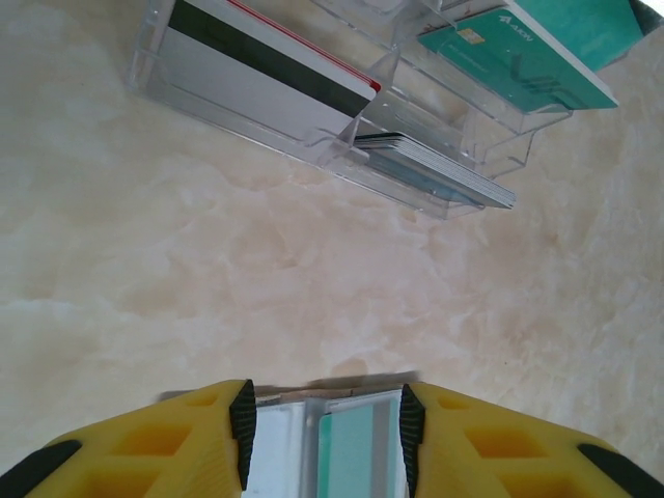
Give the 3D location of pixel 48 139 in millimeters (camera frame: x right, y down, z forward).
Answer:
(-111, -45, 162)

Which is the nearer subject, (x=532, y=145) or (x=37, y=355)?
(x=37, y=355)

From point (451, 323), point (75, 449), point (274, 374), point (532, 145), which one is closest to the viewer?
point (75, 449)

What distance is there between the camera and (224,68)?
0.165 meters

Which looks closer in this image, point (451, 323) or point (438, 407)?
point (438, 407)

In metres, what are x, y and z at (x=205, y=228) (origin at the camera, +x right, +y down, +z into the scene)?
(-0.057, -0.011, 0.194)

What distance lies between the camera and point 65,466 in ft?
0.186

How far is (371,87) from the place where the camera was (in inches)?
6.96

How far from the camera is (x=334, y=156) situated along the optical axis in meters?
0.212

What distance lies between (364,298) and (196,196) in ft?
0.361

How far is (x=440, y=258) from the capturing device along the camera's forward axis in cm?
26.9

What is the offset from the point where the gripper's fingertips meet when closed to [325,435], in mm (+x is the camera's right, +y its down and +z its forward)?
(-1, 62, 121)

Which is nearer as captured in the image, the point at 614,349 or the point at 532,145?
the point at 532,145

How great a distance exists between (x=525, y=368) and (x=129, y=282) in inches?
11.42

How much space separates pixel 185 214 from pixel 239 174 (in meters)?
0.033

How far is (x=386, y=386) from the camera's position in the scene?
24.9cm

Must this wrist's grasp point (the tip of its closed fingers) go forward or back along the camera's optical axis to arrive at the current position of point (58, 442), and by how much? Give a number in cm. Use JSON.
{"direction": "back", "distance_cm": 3.1}

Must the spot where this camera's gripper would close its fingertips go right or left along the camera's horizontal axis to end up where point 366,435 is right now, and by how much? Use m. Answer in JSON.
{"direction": "right", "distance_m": 0.023}

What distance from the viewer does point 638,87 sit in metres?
0.392

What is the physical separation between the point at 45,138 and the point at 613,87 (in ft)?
1.454

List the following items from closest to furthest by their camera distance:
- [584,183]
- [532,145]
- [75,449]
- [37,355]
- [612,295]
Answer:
[75,449], [37,355], [532,145], [584,183], [612,295]

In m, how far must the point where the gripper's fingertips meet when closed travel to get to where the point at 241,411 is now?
0.021

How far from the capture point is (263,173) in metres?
0.207

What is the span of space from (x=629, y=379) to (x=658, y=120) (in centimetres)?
26.3

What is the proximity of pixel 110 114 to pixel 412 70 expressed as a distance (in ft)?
0.572

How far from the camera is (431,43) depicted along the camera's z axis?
179 mm

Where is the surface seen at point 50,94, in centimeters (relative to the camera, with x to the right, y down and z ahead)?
(-11.0, -6.3, 16.2)
